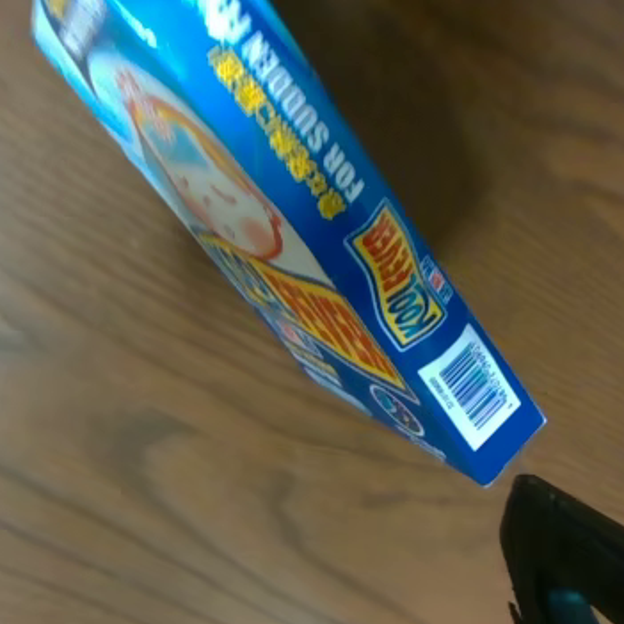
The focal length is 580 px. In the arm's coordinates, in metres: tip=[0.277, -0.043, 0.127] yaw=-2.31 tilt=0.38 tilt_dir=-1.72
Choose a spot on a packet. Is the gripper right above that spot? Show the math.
Packet: at (182, 61)
Where the gripper would land: (120, 324)
Gap right in the image ≈ 0.001 m
Gap up in the image ≈ 0.076 m
Image right, in the arm's axes = (cos(yaw), sin(yaw)) = (cos(-2.31), sin(-2.31)) = (-0.674, -0.739)
Image up, in the arm's axes = (-sin(yaw), cos(yaw)) = (0.739, -0.674)
Move = gap right × image right + gap up × image up = 0.001 × (-0.674, -0.739) + 0.076 × (0.739, -0.674) = (0.055, -0.052) m
Target = tip + move = (0.277, -0.043) + (0.055, -0.052) = (0.332, -0.095) m
Length of the move = √(0.055² + (-0.052)²) = 0.076 m
Lined up (within 0.02 m)? 0.076 ≥ 0.02, so no
